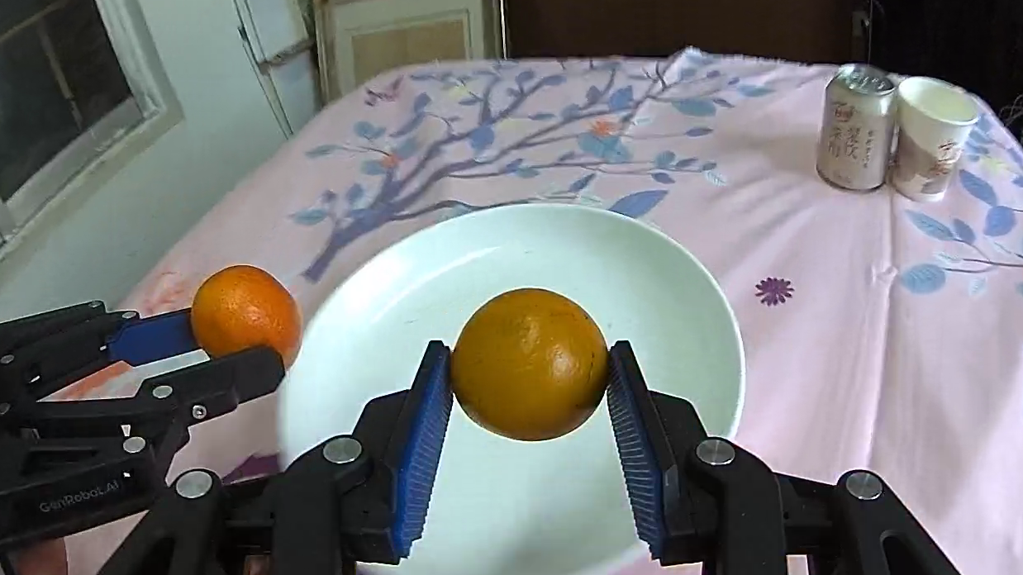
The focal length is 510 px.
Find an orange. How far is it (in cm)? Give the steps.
Position in the image: (530, 355)
Opposite edges: (459, 335), (602, 394)
Size in pixels = √((602 − 459)² + (394 − 335)²) = 155 px
Physical size ≈ 3.5 cm
Depth = focal length × physical size / size in pixels = 510 × 3.5 / 155 = 11.5 cm
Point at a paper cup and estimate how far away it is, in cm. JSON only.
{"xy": [934, 112], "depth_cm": 28.9}
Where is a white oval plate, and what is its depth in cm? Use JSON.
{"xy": [521, 515], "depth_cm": 21.7}
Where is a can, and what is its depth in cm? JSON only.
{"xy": [860, 94], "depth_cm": 31.8}
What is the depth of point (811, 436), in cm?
22.0
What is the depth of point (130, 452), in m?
0.088
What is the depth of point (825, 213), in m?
0.348
